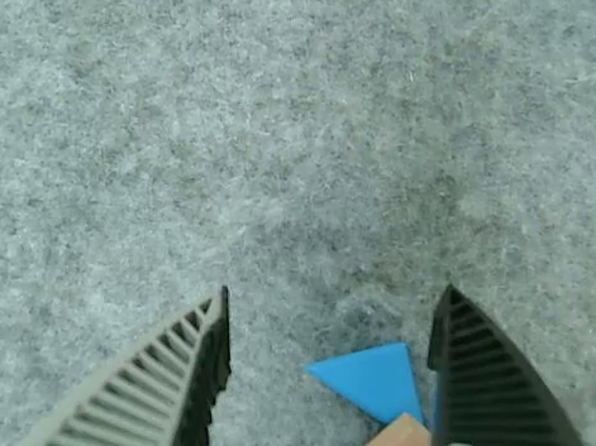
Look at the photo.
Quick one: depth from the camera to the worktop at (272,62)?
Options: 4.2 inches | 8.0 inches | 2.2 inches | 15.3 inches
8.0 inches

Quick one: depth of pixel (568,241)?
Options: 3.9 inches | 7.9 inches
7.9 inches

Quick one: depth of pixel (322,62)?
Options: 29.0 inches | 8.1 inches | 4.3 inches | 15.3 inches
8.1 inches

